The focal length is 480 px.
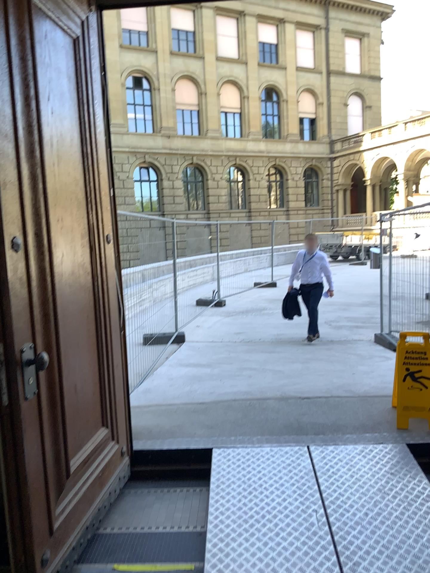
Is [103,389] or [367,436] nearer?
[103,389]

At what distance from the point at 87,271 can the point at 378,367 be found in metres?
3.34

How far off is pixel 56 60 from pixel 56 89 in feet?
0.45

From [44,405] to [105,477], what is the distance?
87cm

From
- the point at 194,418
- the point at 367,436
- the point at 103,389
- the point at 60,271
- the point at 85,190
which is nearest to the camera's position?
the point at 60,271

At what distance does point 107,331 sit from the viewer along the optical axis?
2.75 meters

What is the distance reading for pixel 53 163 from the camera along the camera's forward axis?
2.12 m

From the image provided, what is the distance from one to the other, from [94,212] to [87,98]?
585mm

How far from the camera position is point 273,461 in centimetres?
287

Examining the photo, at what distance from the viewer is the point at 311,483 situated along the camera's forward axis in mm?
2623

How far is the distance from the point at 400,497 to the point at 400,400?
766mm

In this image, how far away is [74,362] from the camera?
89.1 inches

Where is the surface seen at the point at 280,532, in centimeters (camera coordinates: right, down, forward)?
(32, 121, 228)

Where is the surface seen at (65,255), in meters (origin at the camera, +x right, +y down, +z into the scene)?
(-0.69, -0.12, 2.20)

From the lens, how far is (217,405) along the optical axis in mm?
3859

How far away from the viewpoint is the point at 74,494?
2.20 metres

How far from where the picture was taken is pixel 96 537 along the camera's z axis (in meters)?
2.45

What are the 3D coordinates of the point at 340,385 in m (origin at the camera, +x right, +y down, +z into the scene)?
(1.12, 0.93, 4.22)

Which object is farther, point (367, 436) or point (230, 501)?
point (367, 436)

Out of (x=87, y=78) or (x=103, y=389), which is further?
(x=103, y=389)

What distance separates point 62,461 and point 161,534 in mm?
731

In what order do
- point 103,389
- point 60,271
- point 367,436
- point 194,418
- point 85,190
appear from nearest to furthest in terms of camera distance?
point 60,271
point 85,190
point 103,389
point 367,436
point 194,418

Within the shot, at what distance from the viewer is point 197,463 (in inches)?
120
